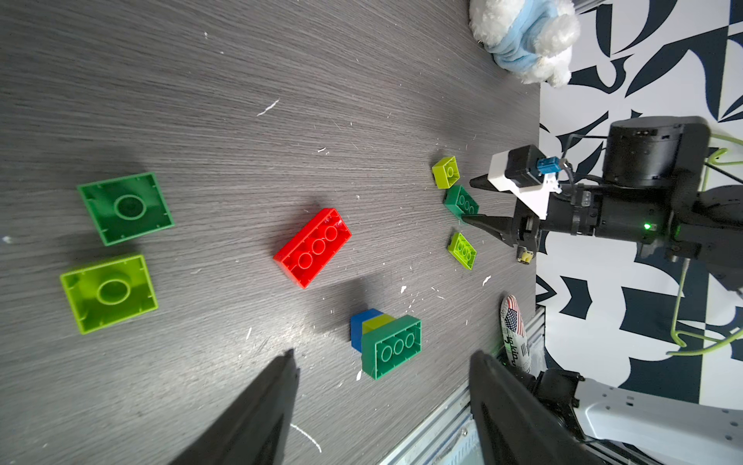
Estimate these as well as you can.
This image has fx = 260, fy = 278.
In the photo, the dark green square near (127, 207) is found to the left of the gripper.
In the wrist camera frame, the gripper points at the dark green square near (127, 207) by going up.
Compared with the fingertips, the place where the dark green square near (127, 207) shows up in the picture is higher.
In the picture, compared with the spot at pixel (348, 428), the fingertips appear higher.
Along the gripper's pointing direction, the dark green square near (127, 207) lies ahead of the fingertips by 7.3 cm.
